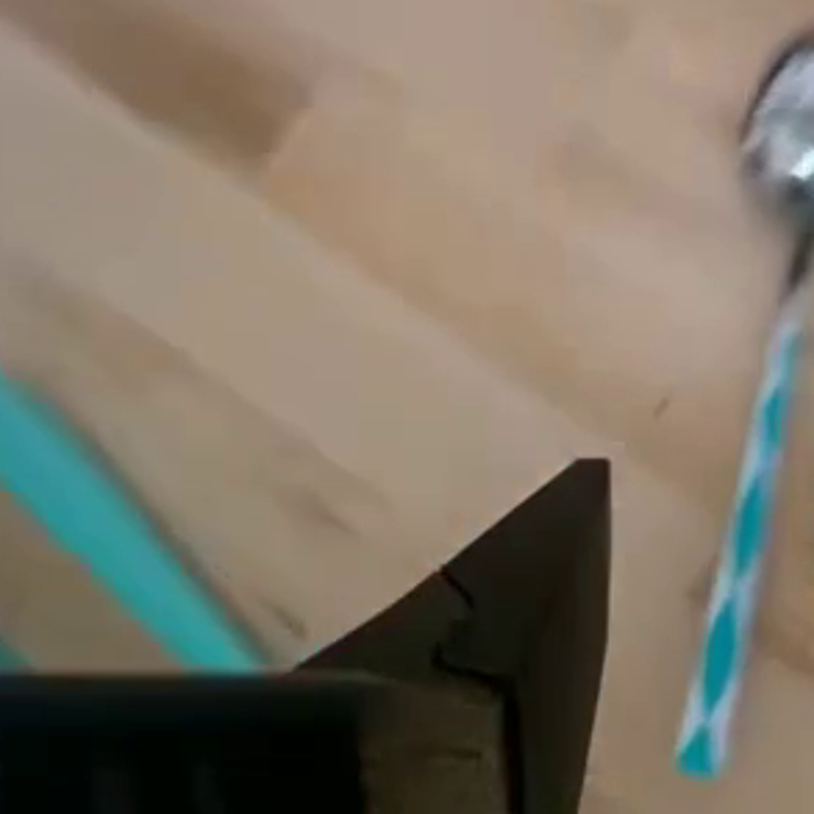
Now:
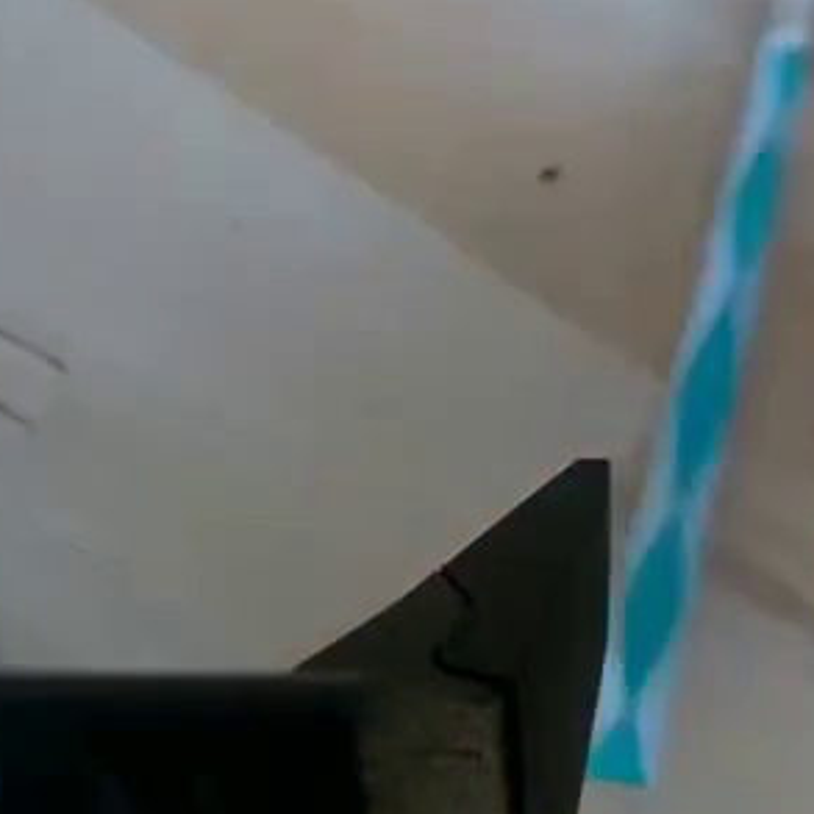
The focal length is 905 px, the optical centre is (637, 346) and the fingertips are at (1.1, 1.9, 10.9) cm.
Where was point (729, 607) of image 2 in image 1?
[769, 663]
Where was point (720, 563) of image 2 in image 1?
[762, 632]
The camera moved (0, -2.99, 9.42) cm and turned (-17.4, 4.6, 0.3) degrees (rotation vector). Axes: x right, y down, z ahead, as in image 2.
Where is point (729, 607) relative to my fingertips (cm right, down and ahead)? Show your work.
Same point in image 1: (769, 663)
Lens distortion: small
Without the rotation = (769, 663) rotated by (17.4, -4.6, -0.3) degrees = (691, 374)
Shift in y = 374 - 607 = -233 px
Pixels from centre = 374 - 346 = 28 px
Depth = (focal length * move down - pixels from centre * move ahead) / shift = (905 * (-2.99) - 28 * 9.42) / (-233) = (-2705.95 - 263.76) / (-233) = -2969.71 / (-233) = 12.7 cm
Right of the camera = (x - centre x) * depth / focal length = (729 - 637) * 12.7 / 905 = 1.3 cm
Down from the camera = (y - centre y) * depth / focal length = (607 - 346) * 12.7 / 905 = 3.7 cm
From the fingertips = (right, down, depth) - fingertips = (1.3, 3.7, 12.7) - (1.1, 1.9, 10.9) = (0.2, 1.8, 1.8) cm
Would the fingertips close on that exact spot? no
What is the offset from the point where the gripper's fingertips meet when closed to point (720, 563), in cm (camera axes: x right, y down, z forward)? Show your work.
Same point in image 1: (762, 632)
Lens distortion: small
Without the rotation = (762, 632) rotated by (17.4, -4.6, -0.3) degrees = (685, 347)
Shift in y = 347 - 563 = -216 px
Pixels from centre = 347 - 346 = 1 px
Depth = (focal length * move down - pixels from centre * move ahead) / shift = (905 * (-2.99) - 1 * 9.42) / (-216) = (-2705.95 - 9.42) / (-216) = -2715.37 / (-216) = 12.6 cm
Right of the camera = (x - centre x) * depth / focal length = (720 - 637) * 12.6 / 905 = 1.2 cm
Down from the camera = (y - centre y) * depth / focal length = (563 - 346) * 12.6 / 905 = 3.0 cm
From the fingertips = (right, down, depth) - fingertips = (1.2, 3.0, 12.6) - (1.1, 1.9, 10.9) = (0.1, 1.1, 1.7) cm
Would the fingertips close on that exact spot? maybe
